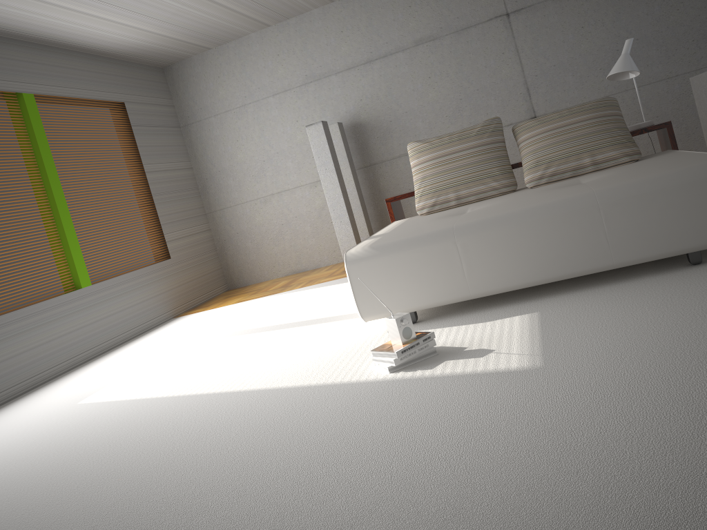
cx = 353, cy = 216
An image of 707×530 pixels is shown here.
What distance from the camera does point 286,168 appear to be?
312 inches

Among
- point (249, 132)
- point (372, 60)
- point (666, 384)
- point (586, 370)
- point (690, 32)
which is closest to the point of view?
point (666, 384)

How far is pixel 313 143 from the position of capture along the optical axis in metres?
6.79

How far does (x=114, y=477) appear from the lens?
8.26ft

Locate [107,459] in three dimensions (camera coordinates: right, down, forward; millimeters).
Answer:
(-1112, 1102, 2758)

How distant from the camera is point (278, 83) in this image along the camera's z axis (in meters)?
7.81

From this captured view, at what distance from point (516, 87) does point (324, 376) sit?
16.4 ft

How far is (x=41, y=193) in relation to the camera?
230 inches

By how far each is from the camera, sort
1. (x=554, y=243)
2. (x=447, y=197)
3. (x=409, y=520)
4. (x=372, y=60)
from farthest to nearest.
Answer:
1. (x=372, y=60)
2. (x=447, y=197)
3. (x=554, y=243)
4. (x=409, y=520)

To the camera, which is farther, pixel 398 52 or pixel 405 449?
pixel 398 52

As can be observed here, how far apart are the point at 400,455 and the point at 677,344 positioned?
111 cm

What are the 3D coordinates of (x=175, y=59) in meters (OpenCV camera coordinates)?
(-2.33, -2.06, 7.99)

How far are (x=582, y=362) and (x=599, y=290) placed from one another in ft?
3.36

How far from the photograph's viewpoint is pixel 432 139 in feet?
16.3

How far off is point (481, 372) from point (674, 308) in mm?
893

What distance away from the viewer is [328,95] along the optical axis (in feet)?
25.1

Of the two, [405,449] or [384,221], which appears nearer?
[405,449]

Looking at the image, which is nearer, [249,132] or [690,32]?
[690,32]

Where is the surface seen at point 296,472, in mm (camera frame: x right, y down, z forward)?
(-194, 872, 2076)

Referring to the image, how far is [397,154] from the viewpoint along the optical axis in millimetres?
7504

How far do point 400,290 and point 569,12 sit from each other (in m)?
4.72

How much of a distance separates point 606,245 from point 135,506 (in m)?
2.51

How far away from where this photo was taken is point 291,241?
26.3 ft
